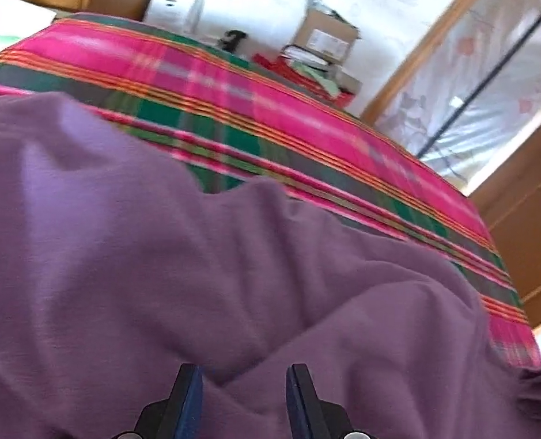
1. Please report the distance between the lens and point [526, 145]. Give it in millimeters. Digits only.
1484
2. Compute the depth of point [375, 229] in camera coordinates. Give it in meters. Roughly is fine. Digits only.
0.32
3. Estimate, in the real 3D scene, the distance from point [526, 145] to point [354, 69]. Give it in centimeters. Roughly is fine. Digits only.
103
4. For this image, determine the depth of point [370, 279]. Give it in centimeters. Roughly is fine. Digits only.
21
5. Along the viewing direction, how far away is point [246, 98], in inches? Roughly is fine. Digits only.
15
